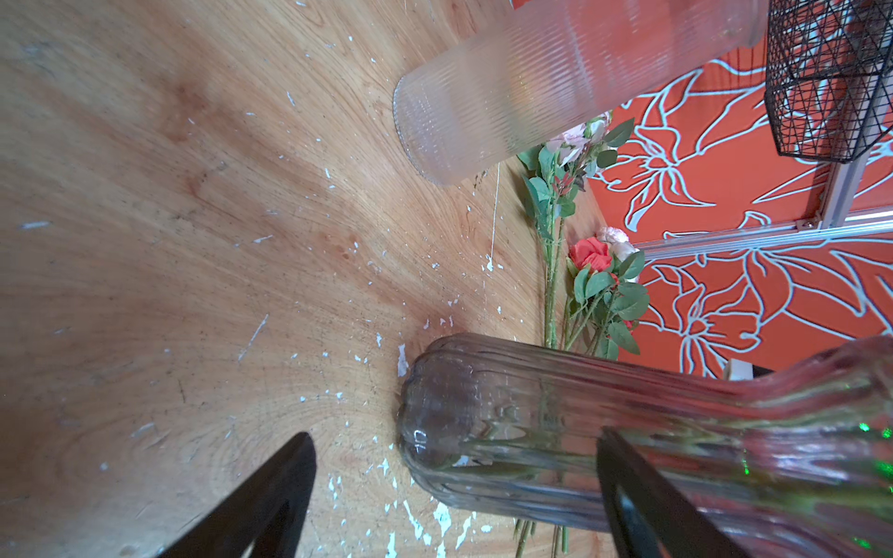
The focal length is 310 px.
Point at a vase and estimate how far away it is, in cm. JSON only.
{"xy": [773, 450], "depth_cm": 10.9}
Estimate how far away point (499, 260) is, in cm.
33.3
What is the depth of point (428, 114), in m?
0.219
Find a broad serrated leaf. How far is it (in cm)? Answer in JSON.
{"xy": [618, 332], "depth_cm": 52.6}
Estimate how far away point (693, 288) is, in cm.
75.3
